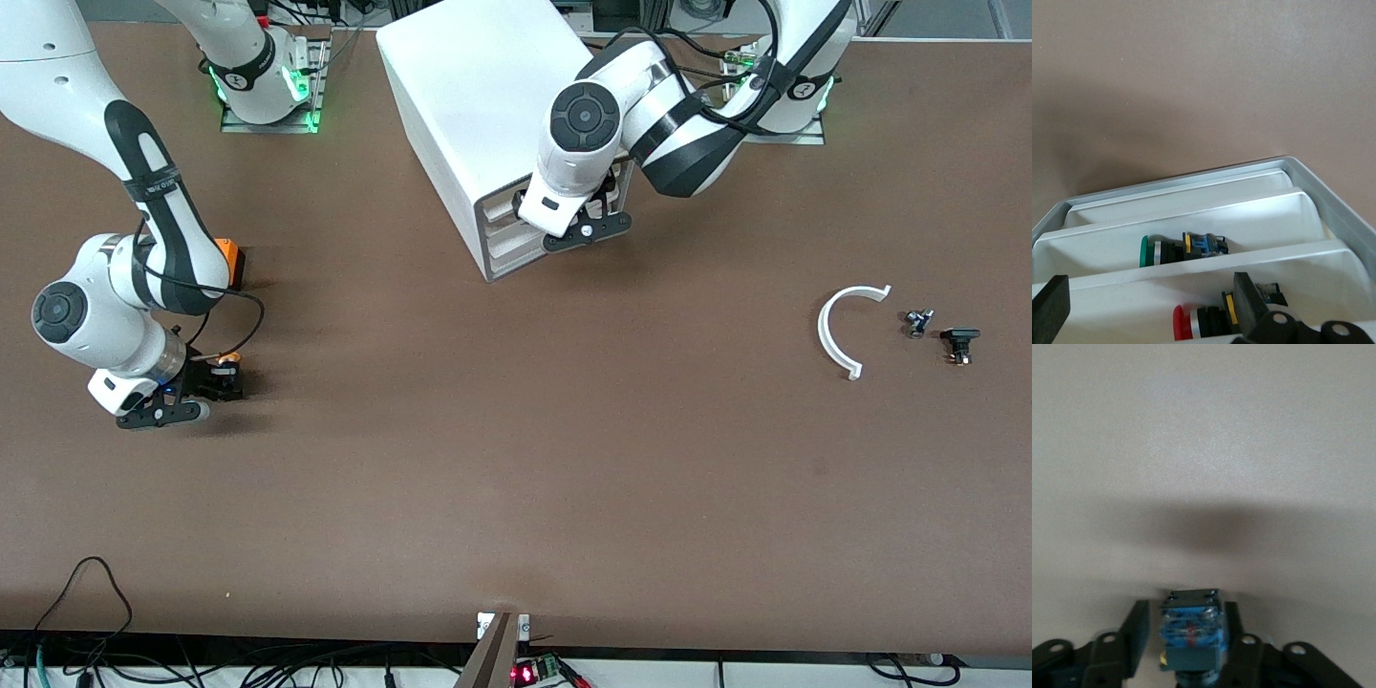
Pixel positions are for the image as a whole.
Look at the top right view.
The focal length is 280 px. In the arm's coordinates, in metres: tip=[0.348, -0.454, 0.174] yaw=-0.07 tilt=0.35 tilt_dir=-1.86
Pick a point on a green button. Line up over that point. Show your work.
Green button: pixel (1150, 251)
Spot straight below the gripper: (1172, 165)
Offset right in the image: about -0.012 m
Offset up in the image: about -0.036 m
Image right, in the arm's axes = (cos(yaw), sin(yaw)) = (cos(-0.07), sin(-0.07)) = (0.998, -0.070)
Image up, in the arm's axes = (-sin(yaw), cos(yaw)) = (0.070, 0.998)
Move = offset right * image right + offset up * image up = -0.012 * (0.998, -0.070) + (-0.036) * (0.070, 0.998) = (-0.014, -0.035) m
New position = tip + move = (0.348, -0.454) + (-0.014, -0.035) = (0.334, -0.489) m
Length of the move = sqrt((-0.014)^2 + (-0.035)^2) = 0.038 m
Already lined up (within 0.02 m)? 0.038 >= 0.02, so no
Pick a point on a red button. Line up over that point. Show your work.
Red button: pixel (1185, 323)
Spot straight below the gripper: (1172, 165)
Offset right in the image: about 0.020 m
Offset up in the image: about -0.041 m
Image right, in the arm's axes = (cos(yaw), sin(yaw)) = (cos(-0.07), sin(-0.07)) = (0.998, -0.070)
Image up, in the arm's axes = (-sin(yaw), cos(yaw)) = (0.070, 0.998)
Move = offset right * image right + offset up * image up = 0.020 * (0.998, -0.070) + (-0.041) * (0.070, 0.998) = (0.017, -0.042) m
New position = tip + move = (0.348, -0.454) + (0.017, -0.042) = (0.365, -0.496) m
Length of the move = sqrt(0.017^2 + (-0.042)^2) = 0.045 m
Already lined up (within 0.02 m)? 0.045 >= 0.02, so no
